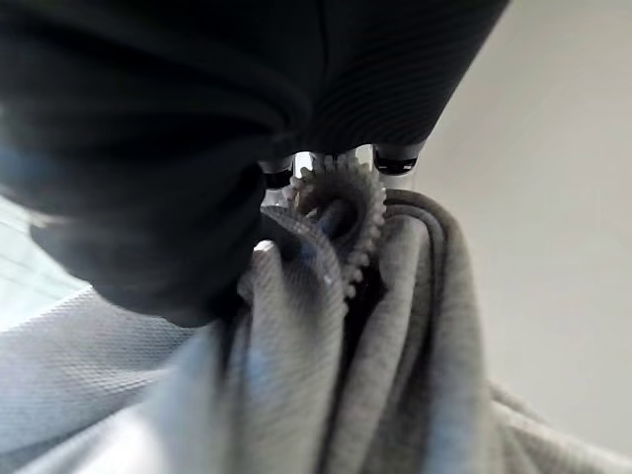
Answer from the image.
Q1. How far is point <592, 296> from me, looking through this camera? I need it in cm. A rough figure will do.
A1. 43cm

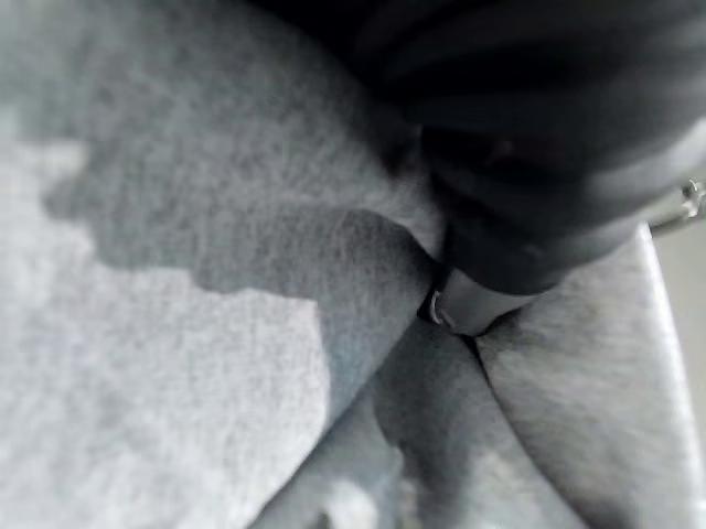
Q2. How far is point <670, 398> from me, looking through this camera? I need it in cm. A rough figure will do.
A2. 7cm

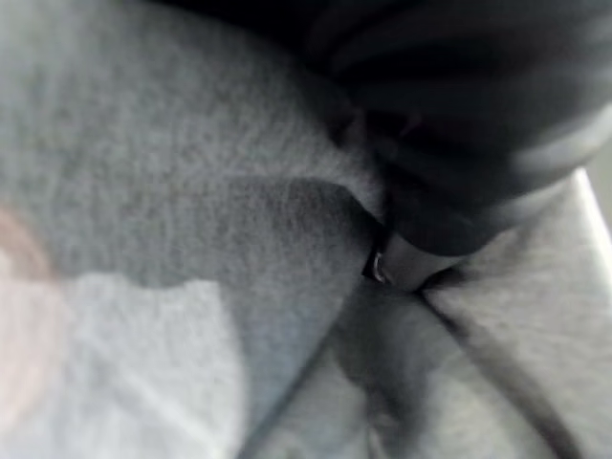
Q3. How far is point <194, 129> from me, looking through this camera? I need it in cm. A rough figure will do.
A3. 7cm

